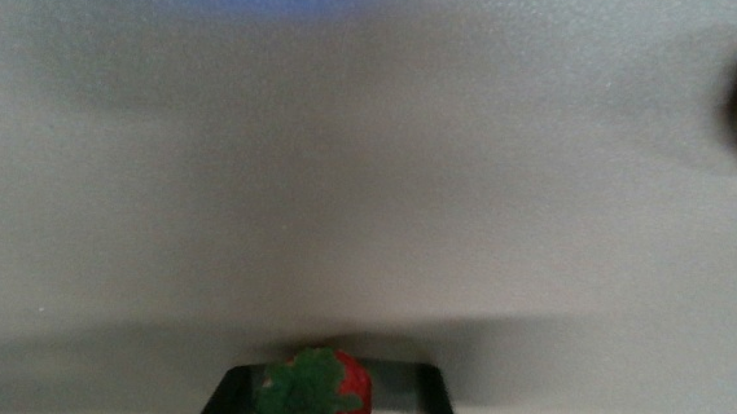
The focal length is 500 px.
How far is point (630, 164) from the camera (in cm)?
12.2
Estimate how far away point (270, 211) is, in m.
0.127
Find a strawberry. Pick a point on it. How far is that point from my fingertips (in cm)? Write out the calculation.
Where the fingertips would meet: pixel (335, 392), depth: about 16.4 cm
Strawberry: pixel (311, 396), depth: about 13.3 cm
Ahead = object depth - fingertip depth = 13.3 - 16.4 = -3.1 cm
Right of the fingertips: about -0.4 cm
Down from the fingertips: about -1.0 cm
Straight-line distance = sqrt(ahead^2 + right^2 + down^2) = sqrt((-3.1)^2 + (-0.4)^2 + (-1.0)^2) = 3.3 cm
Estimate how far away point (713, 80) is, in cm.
11.4
